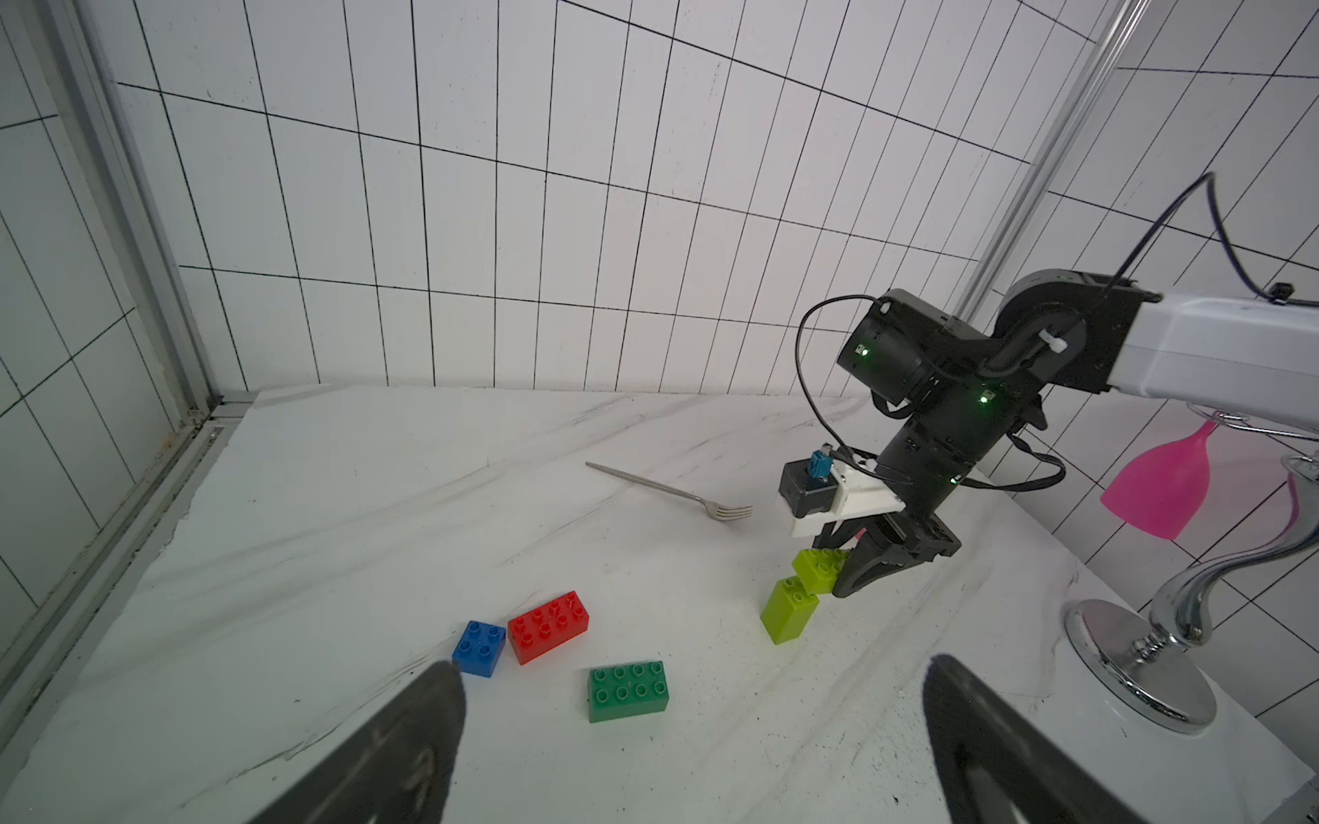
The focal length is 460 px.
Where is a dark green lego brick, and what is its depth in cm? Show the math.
Pixel: (629, 688)
Edge pixels: (588, 696), (666, 683)
Span in pixels = √((666 - 588)² + (696 - 683)²) = 79 px
True span ≈ 6.4 cm
Depth = focal length · true span / span in pixels = 460 · 6.4 / 79 = 37.3 cm
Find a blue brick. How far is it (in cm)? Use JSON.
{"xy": [478, 647], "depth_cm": 36.7}
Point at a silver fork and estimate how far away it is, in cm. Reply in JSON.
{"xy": [725, 513], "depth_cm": 57.3}
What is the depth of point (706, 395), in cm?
78.1
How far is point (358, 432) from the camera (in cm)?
52.3
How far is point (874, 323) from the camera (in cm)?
34.9
